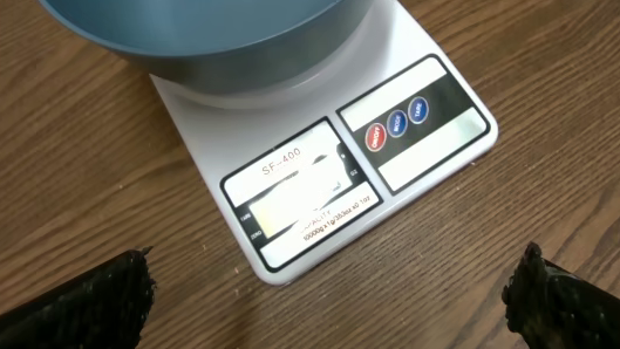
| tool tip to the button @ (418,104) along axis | 128 mm |
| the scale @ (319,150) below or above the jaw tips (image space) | above |
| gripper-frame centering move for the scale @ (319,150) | 9 mm left / 23 mm down |
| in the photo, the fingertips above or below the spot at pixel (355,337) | above |
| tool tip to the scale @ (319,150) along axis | 110 mm |
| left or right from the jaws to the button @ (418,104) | right |
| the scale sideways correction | 9 mm left |
